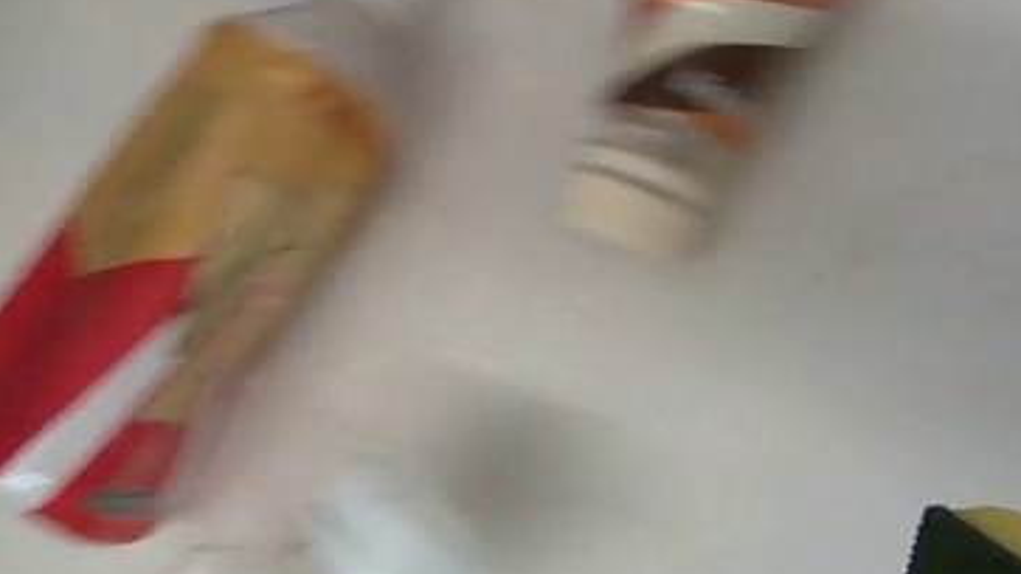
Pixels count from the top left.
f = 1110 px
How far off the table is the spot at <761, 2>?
approx. 3.7 cm

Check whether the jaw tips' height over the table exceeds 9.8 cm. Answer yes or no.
yes

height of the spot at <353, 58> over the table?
approx. 3.5 cm

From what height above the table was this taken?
approx. 26.2 cm

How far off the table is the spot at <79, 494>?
approx. 5.3 cm

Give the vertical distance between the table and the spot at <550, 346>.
approx. 0.0 cm

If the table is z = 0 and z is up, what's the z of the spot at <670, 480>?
approx. 0.0 cm

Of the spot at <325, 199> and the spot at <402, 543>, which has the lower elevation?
the spot at <325, 199>

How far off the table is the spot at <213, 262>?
approx. 5.5 cm

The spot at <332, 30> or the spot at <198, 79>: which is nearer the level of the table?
the spot at <332, 30>

